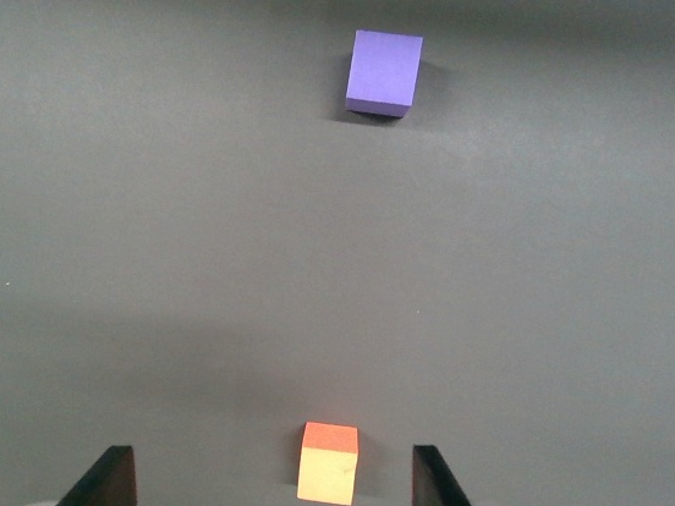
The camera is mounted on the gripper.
Input: is the purple block at pixel (385, 71) over 1.1 inches wide
(yes/no)
Output: yes
Input: Grasp planning: width of the orange block at pixel (329, 462)?
Output: 2.4 inches
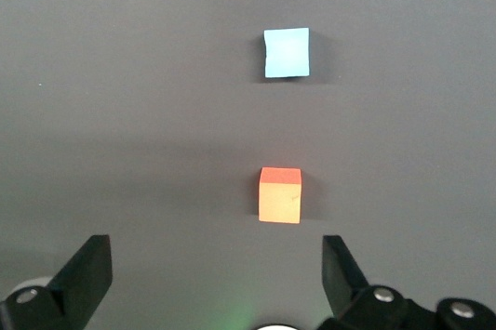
Input: is the blue block at pixel (287, 52) over 0.94 inches wide
(yes/no)
Output: yes
